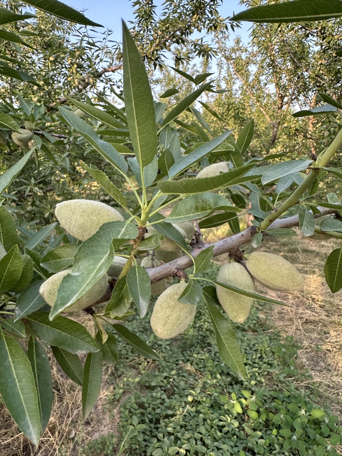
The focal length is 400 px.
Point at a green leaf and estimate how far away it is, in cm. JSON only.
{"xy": [138, 101], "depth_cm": 18.9}
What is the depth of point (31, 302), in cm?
25.4
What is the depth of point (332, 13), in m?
0.18
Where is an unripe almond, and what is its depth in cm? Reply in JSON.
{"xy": [80, 303], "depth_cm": 25.0}
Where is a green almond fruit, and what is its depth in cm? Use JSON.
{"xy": [84, 216], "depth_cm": 25.5}
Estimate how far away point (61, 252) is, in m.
0.26
